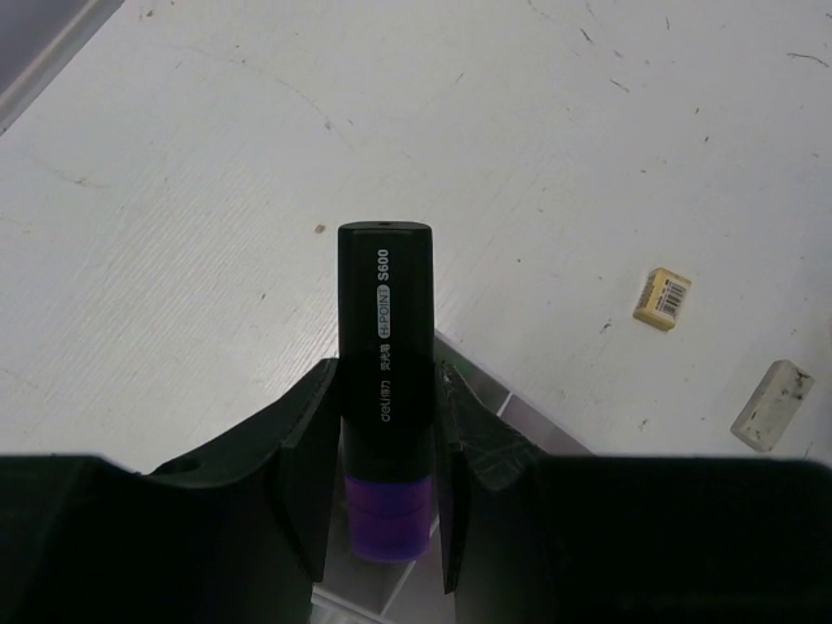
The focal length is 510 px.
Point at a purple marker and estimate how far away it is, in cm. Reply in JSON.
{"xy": [385, 259], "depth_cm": 12.9}
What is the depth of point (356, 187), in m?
0.331
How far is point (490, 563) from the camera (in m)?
0.052
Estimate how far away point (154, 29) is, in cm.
35.1
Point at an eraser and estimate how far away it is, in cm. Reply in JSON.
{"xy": [767, 415], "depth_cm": 29.4}
